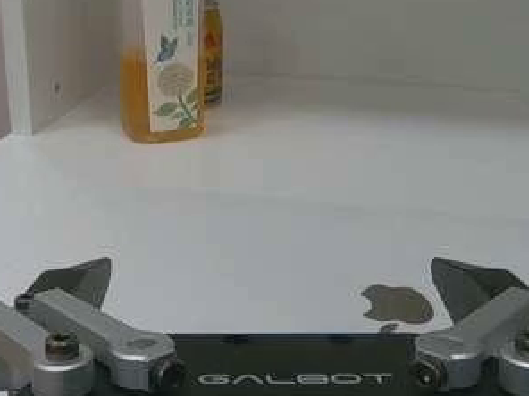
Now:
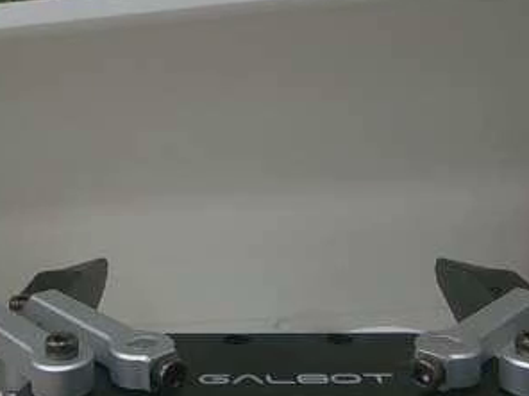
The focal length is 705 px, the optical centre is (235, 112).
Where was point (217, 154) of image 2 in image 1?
out of view
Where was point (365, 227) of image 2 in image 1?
out of view
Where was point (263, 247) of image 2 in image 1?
out of view
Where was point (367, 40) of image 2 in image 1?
out of view
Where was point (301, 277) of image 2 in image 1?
out of view
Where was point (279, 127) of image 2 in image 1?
out of view
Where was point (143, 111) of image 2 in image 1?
out of view
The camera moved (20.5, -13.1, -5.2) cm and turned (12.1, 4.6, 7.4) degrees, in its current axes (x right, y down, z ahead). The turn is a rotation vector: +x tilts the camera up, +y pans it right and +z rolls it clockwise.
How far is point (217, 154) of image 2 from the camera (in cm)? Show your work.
Match in image 1: out of view, so can't triangulate
Estimated depth ≈ 74.7 cm
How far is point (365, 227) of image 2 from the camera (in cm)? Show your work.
Match in image 1: out of view, so can't triangulate
Estimated depth ≈ 74.0 cm
